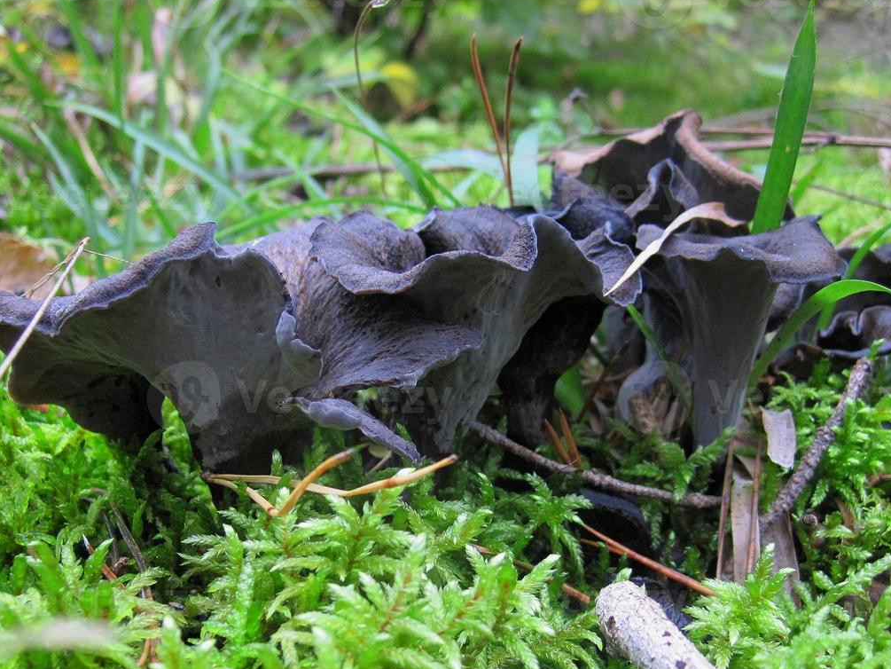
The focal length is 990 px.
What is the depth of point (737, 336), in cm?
18.9
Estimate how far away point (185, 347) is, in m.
0.157
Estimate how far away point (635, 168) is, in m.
0.216
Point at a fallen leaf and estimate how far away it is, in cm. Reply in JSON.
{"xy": [5, 268], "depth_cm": 26.5}
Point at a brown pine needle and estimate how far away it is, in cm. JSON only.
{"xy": [326, 490], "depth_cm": 17.0}
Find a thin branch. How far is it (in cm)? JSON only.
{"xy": [591, 474], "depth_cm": 19.4}
